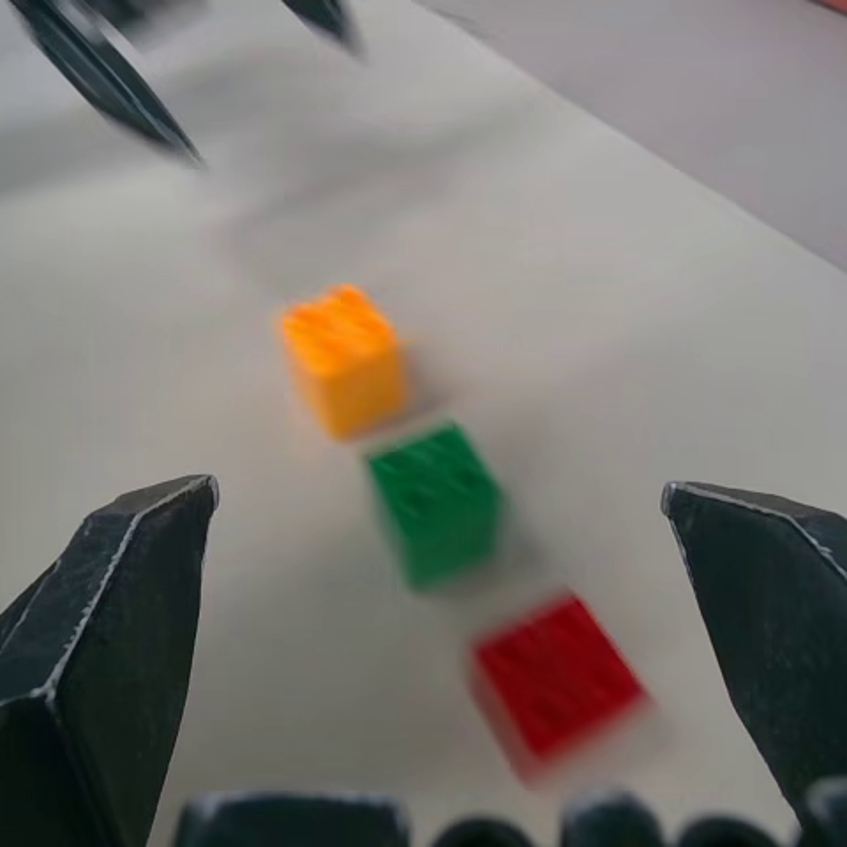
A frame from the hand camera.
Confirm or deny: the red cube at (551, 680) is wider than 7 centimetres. no
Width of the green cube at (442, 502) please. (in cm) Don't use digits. three centimetres
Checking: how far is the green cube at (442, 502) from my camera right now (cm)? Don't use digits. nineteen centimetres
